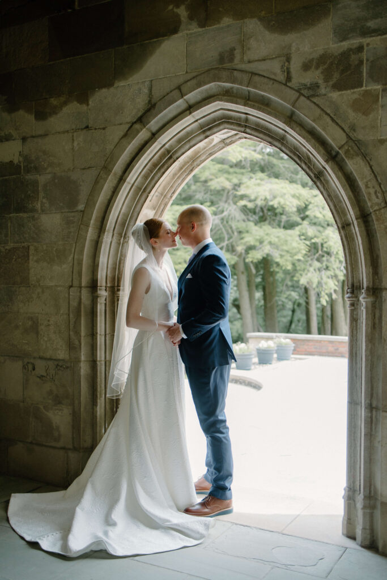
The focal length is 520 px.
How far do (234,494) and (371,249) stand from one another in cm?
182

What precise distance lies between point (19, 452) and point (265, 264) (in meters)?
10.2

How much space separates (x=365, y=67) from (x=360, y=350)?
4.60 ft

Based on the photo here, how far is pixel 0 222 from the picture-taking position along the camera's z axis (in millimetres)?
3650

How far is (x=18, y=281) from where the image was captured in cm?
357

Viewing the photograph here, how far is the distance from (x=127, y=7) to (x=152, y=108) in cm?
66

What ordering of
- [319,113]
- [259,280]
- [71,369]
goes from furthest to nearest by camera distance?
[259,280]
[71,369]
[319,113]

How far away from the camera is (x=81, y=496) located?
289 cm

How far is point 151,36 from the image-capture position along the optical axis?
3.09 metres

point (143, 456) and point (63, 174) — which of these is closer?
point (143, 456)

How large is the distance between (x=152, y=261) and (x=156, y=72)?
44.1 inches

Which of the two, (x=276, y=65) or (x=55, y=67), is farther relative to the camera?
(x=55, y=67)

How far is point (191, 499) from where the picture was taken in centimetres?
292

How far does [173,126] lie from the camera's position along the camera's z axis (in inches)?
121

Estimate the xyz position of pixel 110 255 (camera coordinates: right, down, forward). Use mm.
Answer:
(-528, -223, 3350)

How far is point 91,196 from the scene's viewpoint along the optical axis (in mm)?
3287

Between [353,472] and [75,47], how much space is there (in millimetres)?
3014

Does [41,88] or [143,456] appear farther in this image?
[41,88]

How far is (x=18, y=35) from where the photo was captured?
3555 mm

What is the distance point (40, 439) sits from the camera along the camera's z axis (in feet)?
11.5

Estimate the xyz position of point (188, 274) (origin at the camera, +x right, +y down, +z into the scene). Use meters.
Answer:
(-0.03, -0.09, 3.02)

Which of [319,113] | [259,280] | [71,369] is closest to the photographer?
[319,113]

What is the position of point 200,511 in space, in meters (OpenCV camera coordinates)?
(0.04, 1.22, 2.87)
